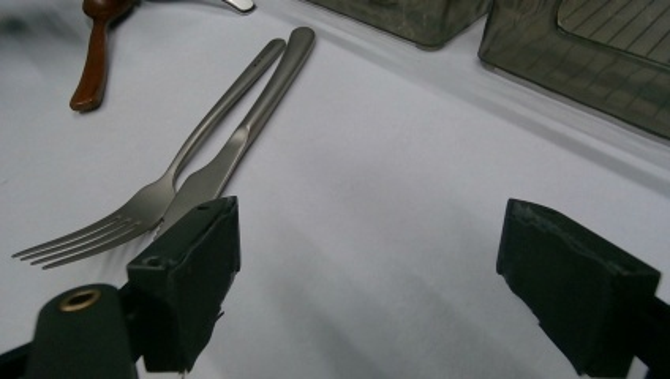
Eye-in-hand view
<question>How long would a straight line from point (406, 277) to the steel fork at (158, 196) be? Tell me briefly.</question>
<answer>I'd say 4.7 in.</answer>
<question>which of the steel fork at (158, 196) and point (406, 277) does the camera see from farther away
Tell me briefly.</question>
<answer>The farther one is the steel fork at (158, 196).</answer>
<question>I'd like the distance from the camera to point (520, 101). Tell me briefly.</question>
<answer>Roughly 7.1 in.</answer>
